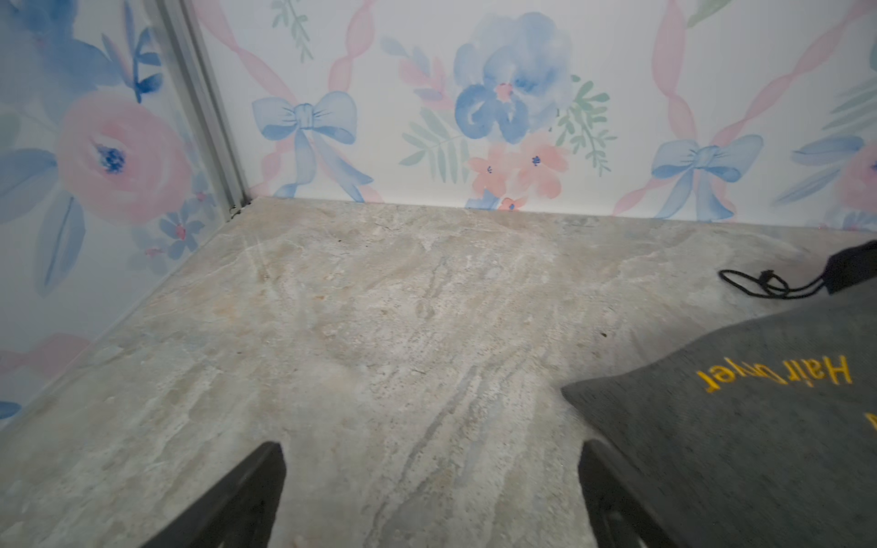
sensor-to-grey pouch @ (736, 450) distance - 14 cm
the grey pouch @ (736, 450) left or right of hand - right
